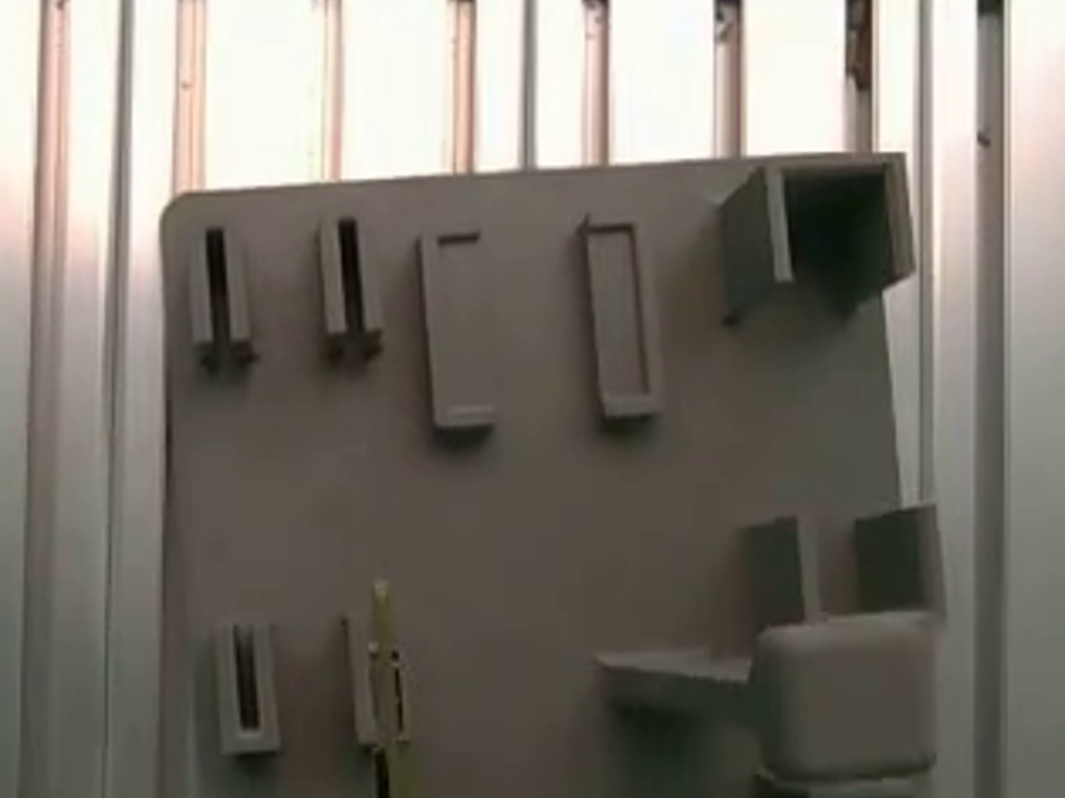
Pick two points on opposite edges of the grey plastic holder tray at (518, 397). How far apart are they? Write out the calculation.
Real size ≈ 19.5 cm
Edge pixels: (171, 561), (854, 546)
Size in pixels = √((854 - 171)² + (561 - 546)²) = 683 px
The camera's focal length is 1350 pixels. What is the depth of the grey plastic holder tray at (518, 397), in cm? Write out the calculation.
Depth = focal length · real size / size in pixels = 1350 · 19.5 / 683 = 38.5 cm
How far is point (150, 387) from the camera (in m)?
0.388
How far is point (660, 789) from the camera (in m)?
0.381
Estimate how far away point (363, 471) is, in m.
0.381
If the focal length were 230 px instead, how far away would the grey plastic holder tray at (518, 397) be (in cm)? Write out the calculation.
Depth = focal length · real size / size in pixels = 230 · 19.5 / 683 = 6.6 cm
